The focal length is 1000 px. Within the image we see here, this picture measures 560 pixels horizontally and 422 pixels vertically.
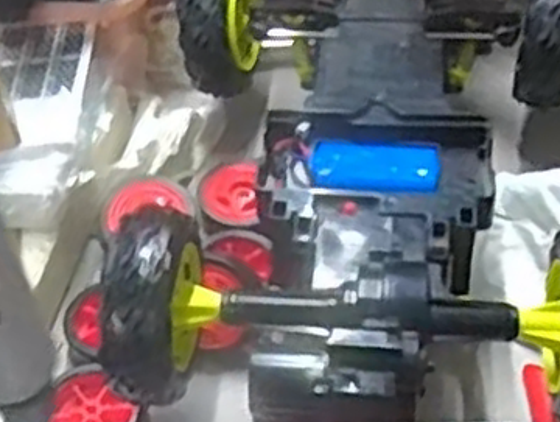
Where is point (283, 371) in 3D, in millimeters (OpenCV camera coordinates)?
(2, 74, 458)

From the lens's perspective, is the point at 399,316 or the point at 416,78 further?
the point at 416,78

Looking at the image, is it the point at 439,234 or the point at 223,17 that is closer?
the point at 439,234

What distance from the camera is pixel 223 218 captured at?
628 millimetres

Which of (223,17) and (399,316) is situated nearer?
(399,316)

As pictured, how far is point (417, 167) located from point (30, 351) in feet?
0.934

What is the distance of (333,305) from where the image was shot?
470mm

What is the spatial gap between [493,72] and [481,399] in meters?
0.267

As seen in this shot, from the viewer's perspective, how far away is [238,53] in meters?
0.664

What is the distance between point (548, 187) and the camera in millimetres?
587

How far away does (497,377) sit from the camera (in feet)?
1.807

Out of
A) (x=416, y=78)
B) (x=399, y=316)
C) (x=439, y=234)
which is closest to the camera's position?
(x=399, y=316)

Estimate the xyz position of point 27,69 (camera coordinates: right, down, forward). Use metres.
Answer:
(-0.159, -0.089, 0.636)

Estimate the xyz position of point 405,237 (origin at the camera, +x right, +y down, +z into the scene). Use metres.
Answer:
(0.064, 0.013, 0.506)

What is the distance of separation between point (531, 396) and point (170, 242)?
0.734 feet

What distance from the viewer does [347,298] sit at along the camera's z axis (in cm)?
46.7

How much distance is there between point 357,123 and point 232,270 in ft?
0.376

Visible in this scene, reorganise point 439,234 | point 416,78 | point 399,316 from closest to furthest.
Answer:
1. point 399,316
2. point 439,234
3. point 416,78

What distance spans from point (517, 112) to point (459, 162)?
14.9 centimetres

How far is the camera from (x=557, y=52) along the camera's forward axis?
60.0 cm

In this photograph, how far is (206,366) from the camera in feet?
1.904

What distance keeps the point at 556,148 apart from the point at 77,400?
13.96 inches

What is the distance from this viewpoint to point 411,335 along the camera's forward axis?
1.472 feet
